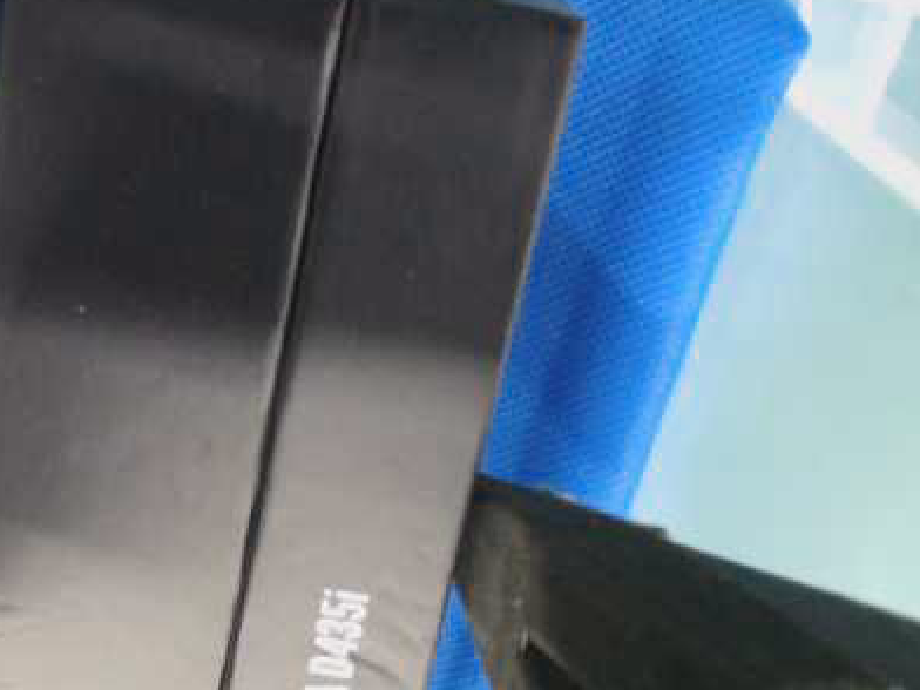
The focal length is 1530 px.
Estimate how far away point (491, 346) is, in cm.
13.7
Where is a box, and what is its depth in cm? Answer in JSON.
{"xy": [461, 45], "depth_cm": 12.6}
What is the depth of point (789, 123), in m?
0.207
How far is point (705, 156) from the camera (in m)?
0.215
